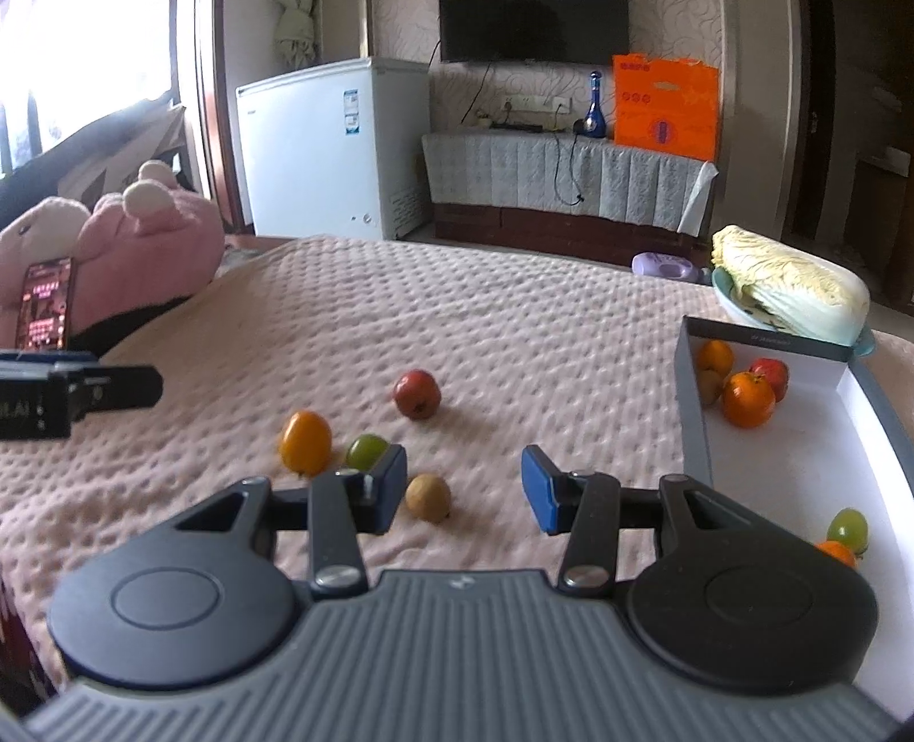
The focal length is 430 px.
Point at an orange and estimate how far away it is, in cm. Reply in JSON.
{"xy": [749, 399], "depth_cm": 23.5}
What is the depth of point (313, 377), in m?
0.32
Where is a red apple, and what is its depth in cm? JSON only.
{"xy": [417, 394], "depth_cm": 26.5}
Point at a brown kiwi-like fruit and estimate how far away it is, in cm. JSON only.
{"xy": [429, 497], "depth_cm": 20.3}
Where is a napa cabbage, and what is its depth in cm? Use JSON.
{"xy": [792, 289], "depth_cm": 32.1}
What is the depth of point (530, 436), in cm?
25.9
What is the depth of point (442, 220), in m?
1.93
